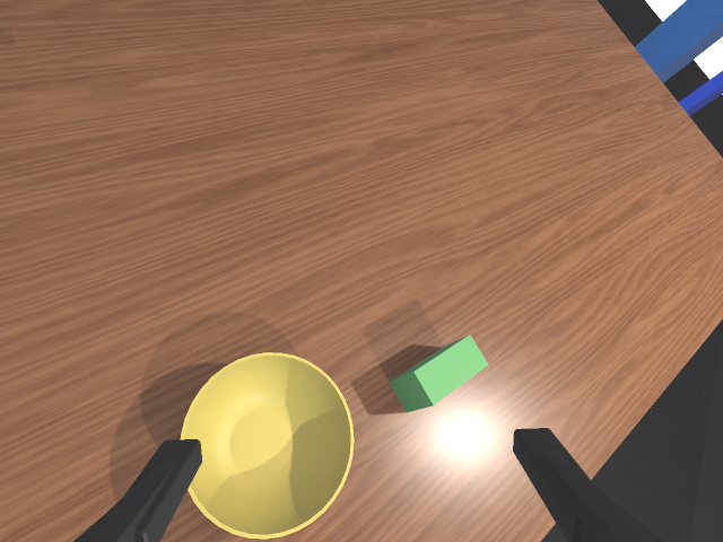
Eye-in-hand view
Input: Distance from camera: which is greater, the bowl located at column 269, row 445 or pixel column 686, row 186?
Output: For the bowl located at column 269, row 445 versus pixel column 686, row 186, the deeper object is pixel column 686, row 186.
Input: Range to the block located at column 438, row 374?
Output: Seen from the camera, the block located at column 438, row 374 lies at a depth of 46.2 centimeters.
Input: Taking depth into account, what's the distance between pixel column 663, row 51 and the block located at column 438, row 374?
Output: Measured in 3D, the distance from pixel column 663, row 51 to the block located at column 438, row 374 is 210.4 centimeters.
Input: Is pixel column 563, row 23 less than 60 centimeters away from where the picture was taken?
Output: No
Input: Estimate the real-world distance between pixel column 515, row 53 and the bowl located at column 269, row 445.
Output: Pixel column 515, row 53 and the bowl located at column 269, row 445 are 86.5 centimeters apart.
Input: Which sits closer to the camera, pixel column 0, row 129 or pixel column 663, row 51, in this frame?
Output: Pixel column 0, row 129 and pixel column 663, row 51 differ in depth, and the closer of them is pixel column 0, row 129.
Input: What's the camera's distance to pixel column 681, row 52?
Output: Along the camera's viewing axis, pixel column 681, row 52 is 181.5 centimeters out.
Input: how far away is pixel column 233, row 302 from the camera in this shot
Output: The estimated depth of pixel column 233, row 302 from the camera is 46.7 centimeters.
